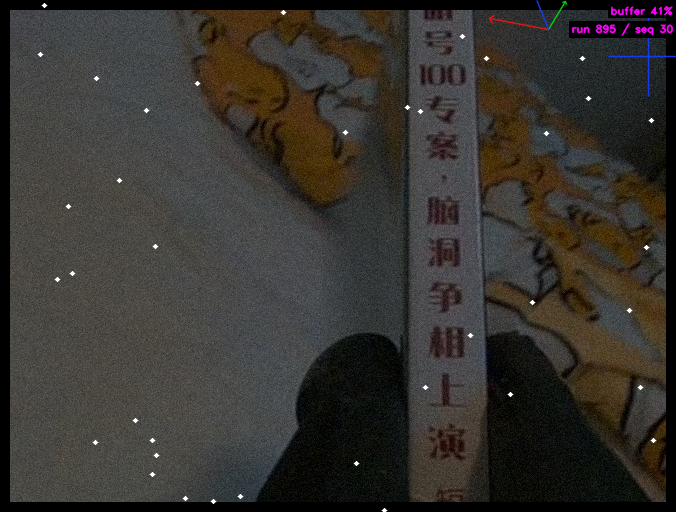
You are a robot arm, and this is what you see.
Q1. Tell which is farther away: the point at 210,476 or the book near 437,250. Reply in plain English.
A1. the point at 210,476

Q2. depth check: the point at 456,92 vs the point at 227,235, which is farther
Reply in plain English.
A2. The point at 227,235 lies farther out.

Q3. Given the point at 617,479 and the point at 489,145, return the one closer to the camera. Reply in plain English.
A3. Should be the point at 617,479.

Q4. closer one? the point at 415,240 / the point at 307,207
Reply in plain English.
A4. The point at 415,240.

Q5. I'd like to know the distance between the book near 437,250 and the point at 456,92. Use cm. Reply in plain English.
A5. Estimated: 2.8 cm.

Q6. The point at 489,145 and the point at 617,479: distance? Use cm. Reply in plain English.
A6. I get 92.1 cm.

